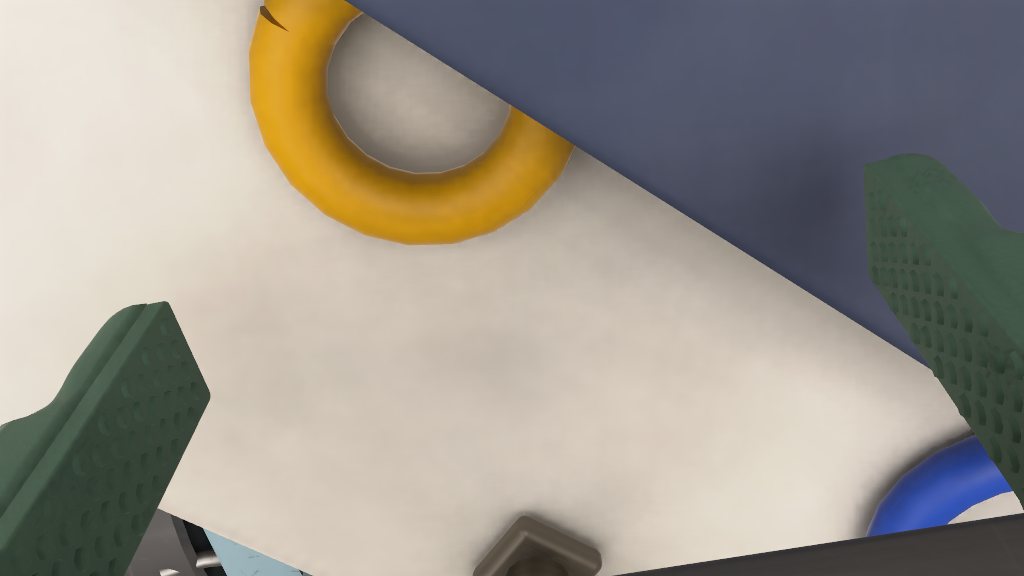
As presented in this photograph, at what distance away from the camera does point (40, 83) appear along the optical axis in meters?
0.20

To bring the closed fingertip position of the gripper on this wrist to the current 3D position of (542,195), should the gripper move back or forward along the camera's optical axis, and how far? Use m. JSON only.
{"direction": "forward", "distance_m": 0.049}

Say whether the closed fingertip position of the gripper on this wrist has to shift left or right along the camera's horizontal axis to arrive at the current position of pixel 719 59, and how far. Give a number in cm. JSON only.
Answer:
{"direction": "right", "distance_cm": 3.4}

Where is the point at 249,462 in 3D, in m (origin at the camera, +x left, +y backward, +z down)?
(0.070, -0.253, 0.047)

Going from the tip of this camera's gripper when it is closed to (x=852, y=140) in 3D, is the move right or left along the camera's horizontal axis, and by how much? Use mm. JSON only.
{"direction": "right", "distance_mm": 58}

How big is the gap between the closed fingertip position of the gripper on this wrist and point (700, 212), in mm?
41

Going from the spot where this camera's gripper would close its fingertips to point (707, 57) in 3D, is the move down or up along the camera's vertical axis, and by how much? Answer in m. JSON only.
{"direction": "up", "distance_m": 0.038}

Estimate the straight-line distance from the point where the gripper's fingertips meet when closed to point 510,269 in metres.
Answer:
0.07

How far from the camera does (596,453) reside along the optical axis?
25.1cm

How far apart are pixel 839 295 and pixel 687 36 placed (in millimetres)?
57

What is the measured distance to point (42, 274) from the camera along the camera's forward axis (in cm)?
22.5

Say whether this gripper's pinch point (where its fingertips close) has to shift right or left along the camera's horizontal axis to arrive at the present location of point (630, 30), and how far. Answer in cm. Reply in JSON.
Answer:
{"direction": "right", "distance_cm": 1.9}

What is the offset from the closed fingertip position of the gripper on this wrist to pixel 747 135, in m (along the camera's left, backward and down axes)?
(-0.040, -0.011, -0.026)

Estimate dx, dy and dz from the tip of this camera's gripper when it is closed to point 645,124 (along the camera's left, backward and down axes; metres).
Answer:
(-0.023, -0.011, -0.028)

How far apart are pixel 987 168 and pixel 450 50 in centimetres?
9.5

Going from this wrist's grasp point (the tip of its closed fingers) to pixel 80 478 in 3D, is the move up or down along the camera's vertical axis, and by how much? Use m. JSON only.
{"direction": "down", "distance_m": 0.025}

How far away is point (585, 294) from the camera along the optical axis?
22.7 centimetres

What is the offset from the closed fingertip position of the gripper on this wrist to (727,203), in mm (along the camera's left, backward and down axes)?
(-38, -17, -15)

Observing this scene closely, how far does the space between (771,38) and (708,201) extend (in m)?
0.03

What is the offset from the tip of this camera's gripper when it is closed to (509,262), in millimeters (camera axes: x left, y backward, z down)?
(1, -71, -6)
